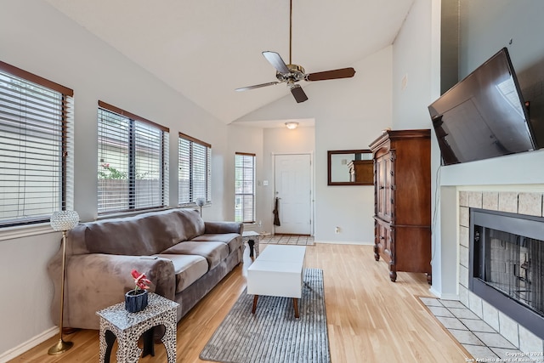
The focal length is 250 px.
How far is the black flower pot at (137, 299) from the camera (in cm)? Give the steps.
Edges: (124, 301), (148, 301)
Real size: about 14.5 cm
Apparent size = 148 - 124 = 24 px
Distance from the camera = focal length * real size / apparent size = 250 * 14.5 / 24 = 151.0 cm
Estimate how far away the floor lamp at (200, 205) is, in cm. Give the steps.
Edges: (196, 199), (202, 216)
Real size: about 28.8 cm
Apparent size = sqrt((202 - 196)^2 + (216 - 199)^2) = 18 px
Distance from the camera = focal length * real size / apparent size = 250 * 28.8 / 18 = 400.0 cm
